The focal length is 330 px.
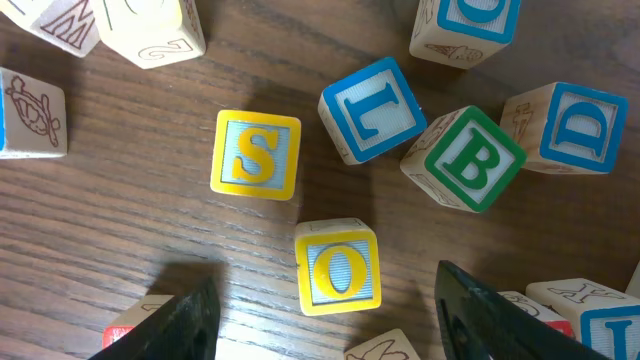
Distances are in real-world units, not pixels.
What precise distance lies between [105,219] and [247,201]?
0.063 meters

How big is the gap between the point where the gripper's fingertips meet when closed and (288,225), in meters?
0.055

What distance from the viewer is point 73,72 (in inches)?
5.55

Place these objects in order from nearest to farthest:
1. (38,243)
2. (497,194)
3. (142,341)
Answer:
(142,341) < (497,194) < (38,243)

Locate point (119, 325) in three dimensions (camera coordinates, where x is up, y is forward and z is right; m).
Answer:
(-0.053, 0.115, -0.071)

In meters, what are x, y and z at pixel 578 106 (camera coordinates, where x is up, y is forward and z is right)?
(0.027, 0.122, 0.099)

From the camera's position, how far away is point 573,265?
0.504 feet

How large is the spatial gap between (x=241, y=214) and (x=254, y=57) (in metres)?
0.071

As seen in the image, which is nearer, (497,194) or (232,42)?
(497,194)

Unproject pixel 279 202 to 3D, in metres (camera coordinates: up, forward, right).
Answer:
(-0.011, 0.146, -0.017)

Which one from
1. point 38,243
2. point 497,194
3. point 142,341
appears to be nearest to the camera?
point 142,341

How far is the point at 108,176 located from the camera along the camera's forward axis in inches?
5.60

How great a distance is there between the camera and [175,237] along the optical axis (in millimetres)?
144

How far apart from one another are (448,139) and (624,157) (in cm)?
10.6

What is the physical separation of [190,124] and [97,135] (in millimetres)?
41

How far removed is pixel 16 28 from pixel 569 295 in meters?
0.264

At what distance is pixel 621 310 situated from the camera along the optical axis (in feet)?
0.405

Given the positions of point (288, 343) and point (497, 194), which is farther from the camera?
point (288, 343)

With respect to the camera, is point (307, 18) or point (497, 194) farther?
point (307, 18)

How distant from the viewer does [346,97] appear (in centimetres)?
11.7

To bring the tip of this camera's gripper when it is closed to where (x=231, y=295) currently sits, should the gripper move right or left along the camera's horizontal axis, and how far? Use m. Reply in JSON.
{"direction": "left", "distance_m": 0.038}

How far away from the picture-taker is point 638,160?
0.155 meters

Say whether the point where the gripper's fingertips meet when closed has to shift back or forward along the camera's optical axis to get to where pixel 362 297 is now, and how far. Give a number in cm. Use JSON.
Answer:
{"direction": "forward", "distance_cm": 2.3}

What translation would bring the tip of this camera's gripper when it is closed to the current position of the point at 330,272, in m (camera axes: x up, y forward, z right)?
(0.001, 0.022, 0.005)

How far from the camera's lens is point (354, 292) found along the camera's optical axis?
11.8 centimetres

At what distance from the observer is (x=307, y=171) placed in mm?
147

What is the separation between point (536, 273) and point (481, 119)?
0.283ft
